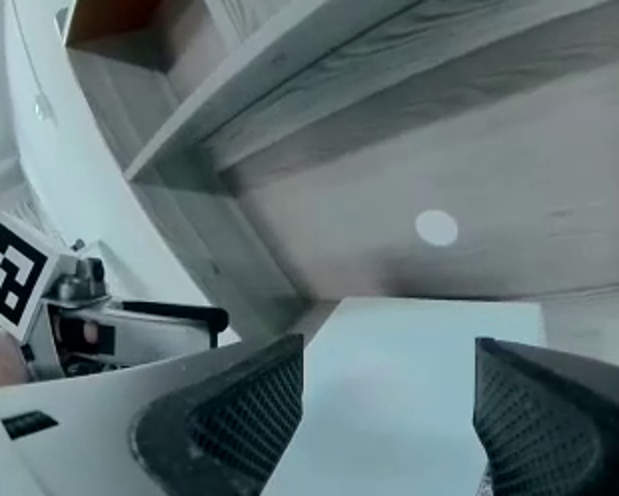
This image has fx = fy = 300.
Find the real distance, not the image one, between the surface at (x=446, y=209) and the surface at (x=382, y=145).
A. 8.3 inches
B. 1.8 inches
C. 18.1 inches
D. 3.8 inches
D
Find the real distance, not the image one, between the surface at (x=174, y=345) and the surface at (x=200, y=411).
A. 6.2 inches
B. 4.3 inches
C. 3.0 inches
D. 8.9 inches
A
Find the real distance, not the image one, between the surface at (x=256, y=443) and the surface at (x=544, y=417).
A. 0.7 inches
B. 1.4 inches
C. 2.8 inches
C
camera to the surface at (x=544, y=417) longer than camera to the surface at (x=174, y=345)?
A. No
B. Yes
A
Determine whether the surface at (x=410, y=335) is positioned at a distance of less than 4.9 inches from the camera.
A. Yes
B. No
B
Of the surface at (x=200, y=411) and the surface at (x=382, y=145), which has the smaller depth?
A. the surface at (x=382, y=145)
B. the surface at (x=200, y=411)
B
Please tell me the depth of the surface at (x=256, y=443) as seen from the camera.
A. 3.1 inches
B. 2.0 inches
A
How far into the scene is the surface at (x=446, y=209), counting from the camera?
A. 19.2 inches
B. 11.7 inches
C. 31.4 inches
B
